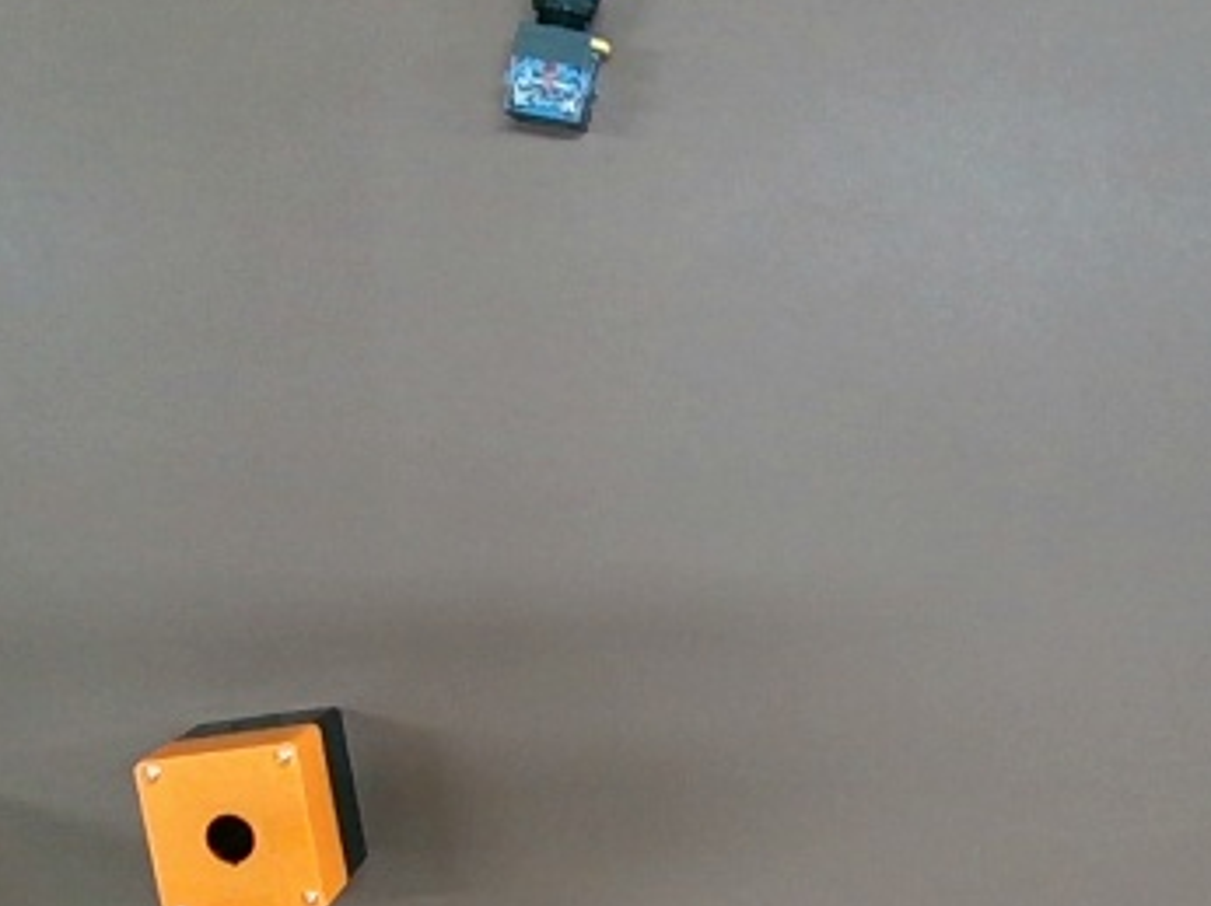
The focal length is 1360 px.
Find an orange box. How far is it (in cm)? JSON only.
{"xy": [246, 802], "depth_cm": 58.2}
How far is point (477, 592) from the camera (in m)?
0.634
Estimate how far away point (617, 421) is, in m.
0.624
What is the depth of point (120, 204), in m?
0.614
